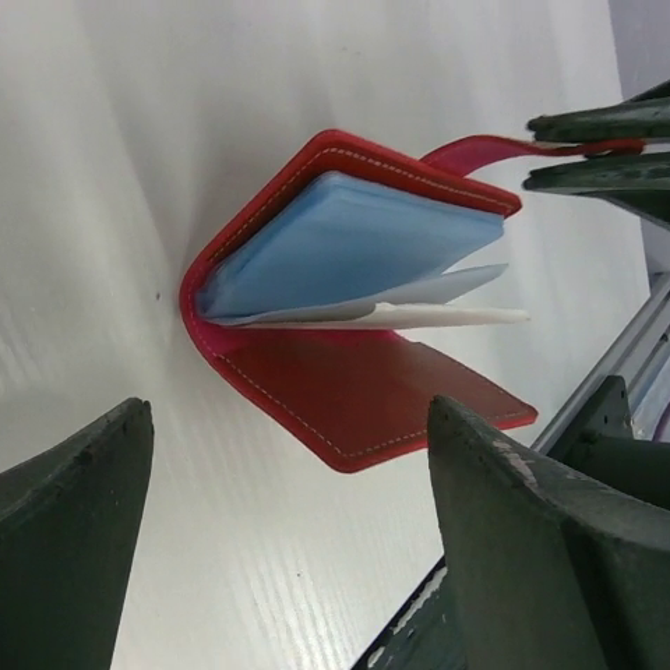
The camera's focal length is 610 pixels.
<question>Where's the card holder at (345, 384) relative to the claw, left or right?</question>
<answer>right</answer>
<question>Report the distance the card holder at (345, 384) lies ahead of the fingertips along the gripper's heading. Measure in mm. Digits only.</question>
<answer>25</answer>
